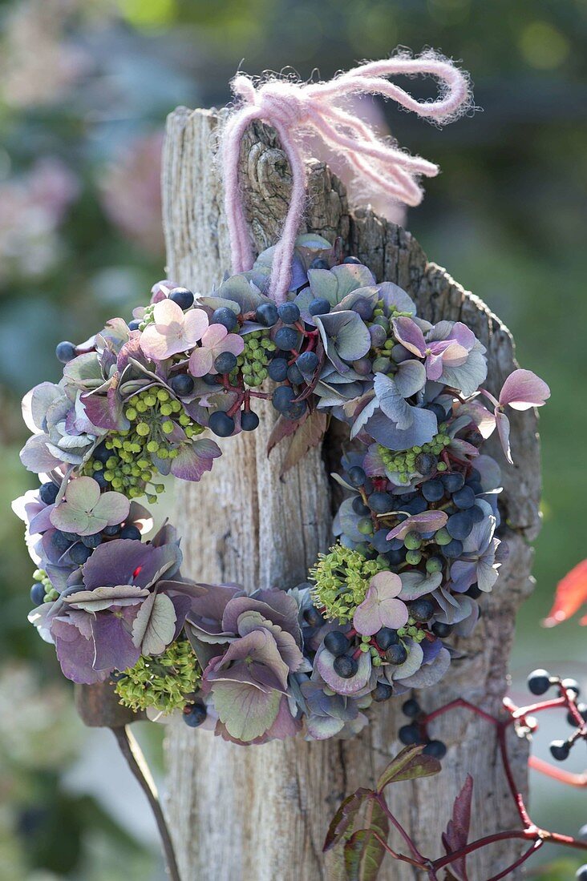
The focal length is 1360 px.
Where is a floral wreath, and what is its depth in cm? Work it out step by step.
Location: (215, 391)
Edge pixels: (135, 708), (453, 69)
Apparent size = sqrt((453 - 135)^2 + (708 - 69)^2) = 714 px
Real size: about 24.6 cm
Distance = focal length * real size / apparent size = 1360 * 24.6 / 714 = 46.9 cm
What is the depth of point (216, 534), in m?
0.558
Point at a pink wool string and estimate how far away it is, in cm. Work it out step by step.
Location: (338, 135)
Edge pixels: (225, 208), (453, 65)
Apparent size = sqrt((453 - 225)^2 + (208 - 65)^2) = 269 px
Real size: about 9.7 cm
Distance = focal length * real size / apparent size = 1360 * 9.7 / 269 = 49.0 cm
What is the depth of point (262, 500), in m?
0.531
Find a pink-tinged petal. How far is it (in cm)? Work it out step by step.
Location: (524, 390)
Edge pixels: (499, 393), (549, 388)
Apparent size = sqrt((549 - 499)^2 + (393 - 388)^2) = 50 px
Real size: about 1.7 cm
Distance = focal length * real size / apparent size = 1360 * 1.7 / 50 = 46.2 cm
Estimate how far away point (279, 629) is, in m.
0.473
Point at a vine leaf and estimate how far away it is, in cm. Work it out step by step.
Location: (305, 439)
Edge pixels: (280, 475), (323, 413)
Apparent size = sqrt((323 - 280)^2 + (475 - 413)^2) = 75 px
Real size: about 2.7 cm
Distance = focal length * real size / apparent size = 1360 * 2.7 / 75 = 49.0 cm
